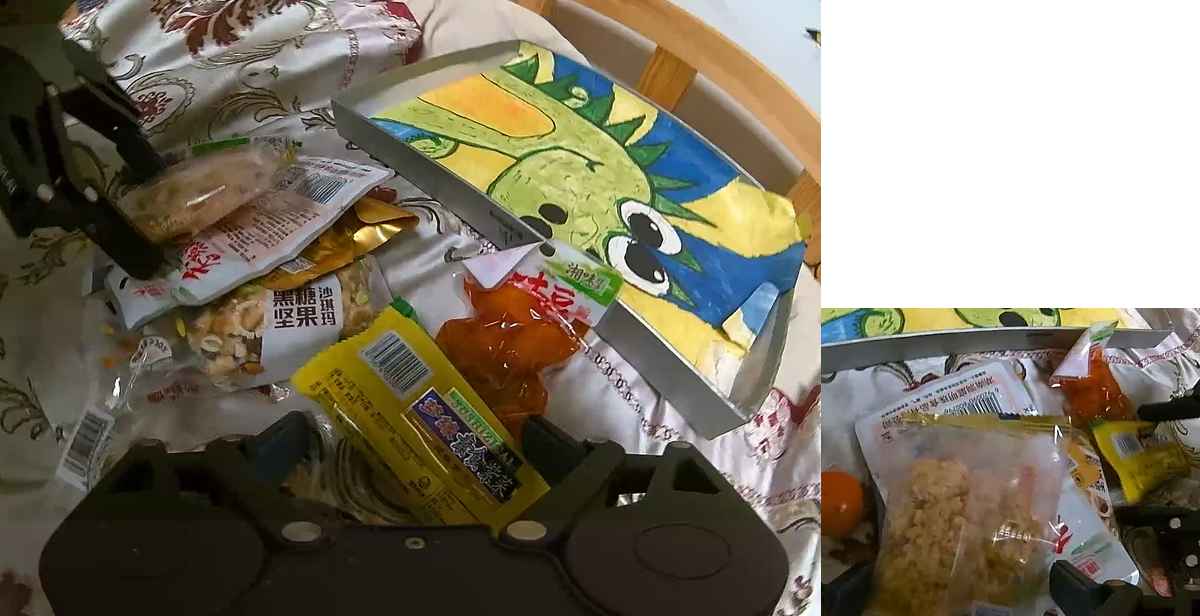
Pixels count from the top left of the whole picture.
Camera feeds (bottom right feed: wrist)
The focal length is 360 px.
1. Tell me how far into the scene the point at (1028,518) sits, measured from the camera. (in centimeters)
Depth: 14.5 cm.
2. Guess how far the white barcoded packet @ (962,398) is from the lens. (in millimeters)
About 197 mm.
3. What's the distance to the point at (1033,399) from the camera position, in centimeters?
It's about 26.0 cm away.
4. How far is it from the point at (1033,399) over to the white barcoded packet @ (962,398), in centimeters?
They're about 7.8 cm apart.
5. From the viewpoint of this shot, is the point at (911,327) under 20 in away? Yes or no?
yes
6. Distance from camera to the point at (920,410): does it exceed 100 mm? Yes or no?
yes
